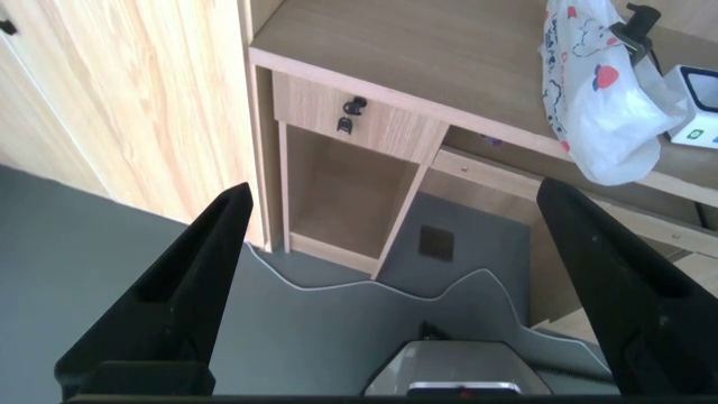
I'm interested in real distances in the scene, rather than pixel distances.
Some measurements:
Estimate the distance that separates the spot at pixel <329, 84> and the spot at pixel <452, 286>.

about 816mm

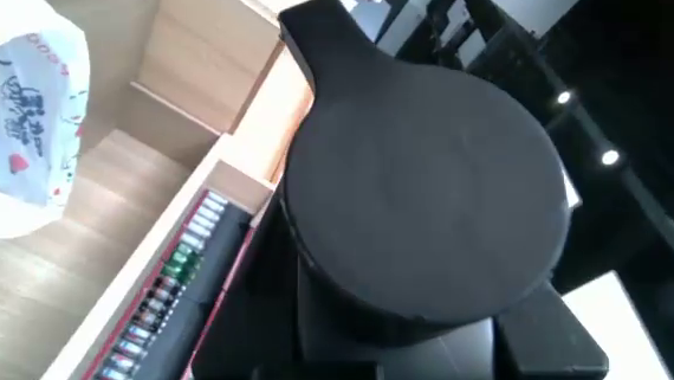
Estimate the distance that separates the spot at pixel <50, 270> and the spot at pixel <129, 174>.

about 303mm

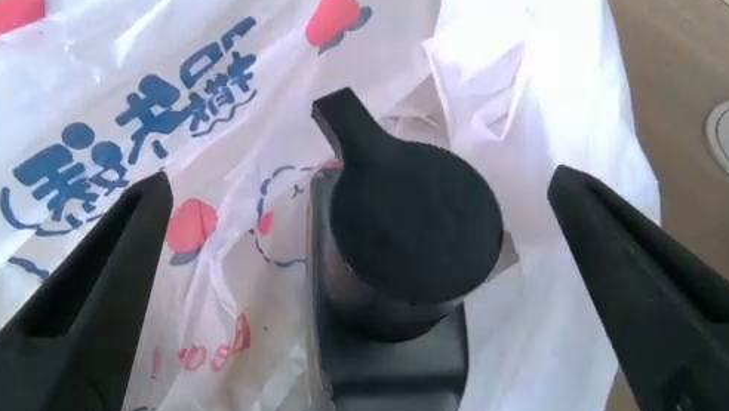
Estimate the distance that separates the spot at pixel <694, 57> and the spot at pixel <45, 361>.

about 379mm

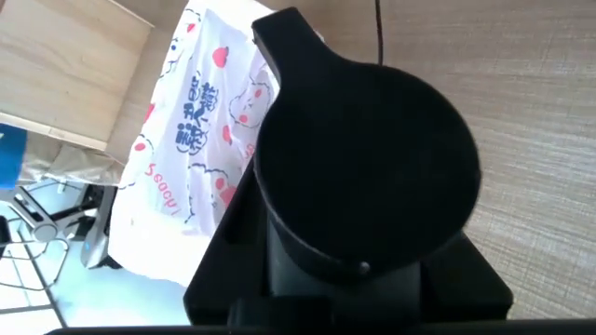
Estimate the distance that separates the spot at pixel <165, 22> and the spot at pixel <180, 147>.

about 479mm

